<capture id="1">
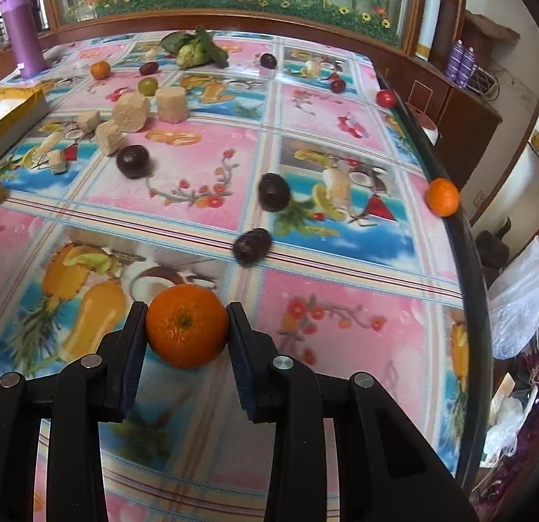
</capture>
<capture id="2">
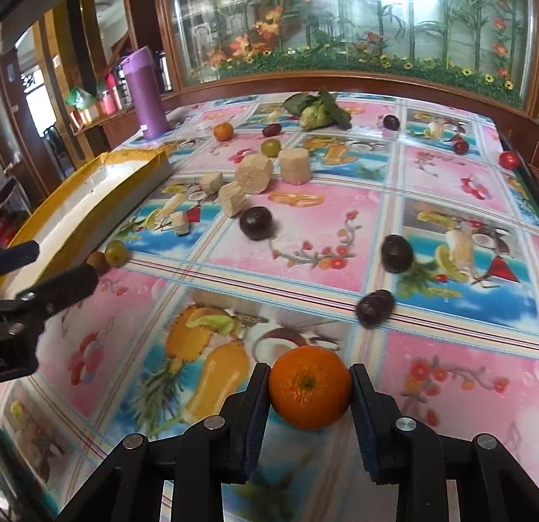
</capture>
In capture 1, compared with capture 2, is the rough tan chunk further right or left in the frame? left
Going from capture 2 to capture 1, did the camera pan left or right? right
